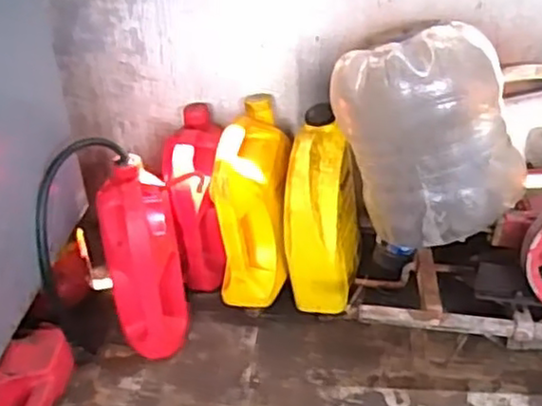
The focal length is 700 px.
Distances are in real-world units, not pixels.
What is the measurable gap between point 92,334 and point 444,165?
0.654m

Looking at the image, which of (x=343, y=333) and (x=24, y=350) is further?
(x=343, y=333)

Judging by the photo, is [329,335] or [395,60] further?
[329,335]

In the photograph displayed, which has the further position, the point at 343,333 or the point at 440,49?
the point at 343,333

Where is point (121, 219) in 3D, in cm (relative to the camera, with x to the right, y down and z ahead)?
(-22.4, 2.5, 105.9)

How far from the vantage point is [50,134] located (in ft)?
3.452

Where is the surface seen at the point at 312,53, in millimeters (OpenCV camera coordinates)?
(71, -255, 1193)

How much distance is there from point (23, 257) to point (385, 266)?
0.584 metres

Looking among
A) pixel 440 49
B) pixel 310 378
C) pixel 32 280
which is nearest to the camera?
pixel 440 49

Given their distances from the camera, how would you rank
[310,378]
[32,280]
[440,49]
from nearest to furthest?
[440,49], [32,280], [310,378]

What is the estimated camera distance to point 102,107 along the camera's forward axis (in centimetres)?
131.1

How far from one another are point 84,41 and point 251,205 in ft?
1.344

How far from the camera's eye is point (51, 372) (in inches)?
42.07

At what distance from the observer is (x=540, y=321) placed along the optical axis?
3.474 feet

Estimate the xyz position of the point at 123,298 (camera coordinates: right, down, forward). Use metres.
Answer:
(-0.230, 0.150, 1.112)

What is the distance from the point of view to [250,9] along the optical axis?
1158 mm

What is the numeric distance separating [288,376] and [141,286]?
0.280 meters

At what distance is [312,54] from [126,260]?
465mm

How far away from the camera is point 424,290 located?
1.106m

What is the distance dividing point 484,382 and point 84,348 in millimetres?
659

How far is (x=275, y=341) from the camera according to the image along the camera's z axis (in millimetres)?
1200

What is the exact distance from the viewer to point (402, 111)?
0.961 meters

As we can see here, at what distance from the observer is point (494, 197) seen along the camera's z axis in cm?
103.7
